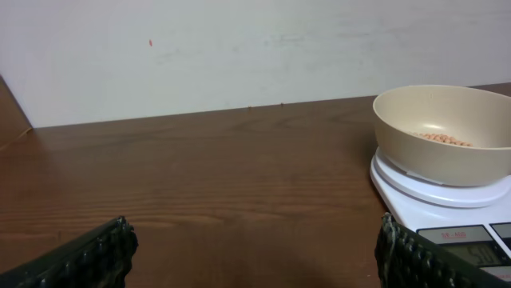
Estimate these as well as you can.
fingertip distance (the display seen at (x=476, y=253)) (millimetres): 252
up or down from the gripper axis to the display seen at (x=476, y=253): down
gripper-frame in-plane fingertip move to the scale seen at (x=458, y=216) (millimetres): 207 to the right / 110 down
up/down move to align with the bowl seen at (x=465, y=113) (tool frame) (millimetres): 41 down
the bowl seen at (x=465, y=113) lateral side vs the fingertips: right
